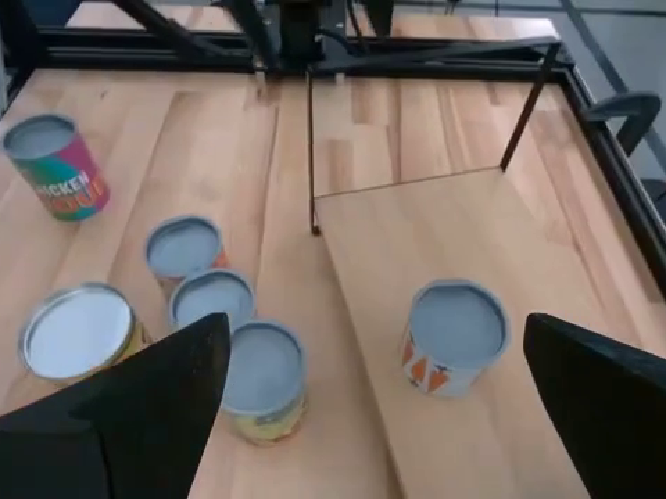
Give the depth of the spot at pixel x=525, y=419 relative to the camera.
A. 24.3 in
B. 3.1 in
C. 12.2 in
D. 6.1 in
C

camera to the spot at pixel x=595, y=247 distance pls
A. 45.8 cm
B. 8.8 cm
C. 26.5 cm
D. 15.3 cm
A

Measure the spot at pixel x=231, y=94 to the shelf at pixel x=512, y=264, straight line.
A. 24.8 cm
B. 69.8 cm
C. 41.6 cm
C

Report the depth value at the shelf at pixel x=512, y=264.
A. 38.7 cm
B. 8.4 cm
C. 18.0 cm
A

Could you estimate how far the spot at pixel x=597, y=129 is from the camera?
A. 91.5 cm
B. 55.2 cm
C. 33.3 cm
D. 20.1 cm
B

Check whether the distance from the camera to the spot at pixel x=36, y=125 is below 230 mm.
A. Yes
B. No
B

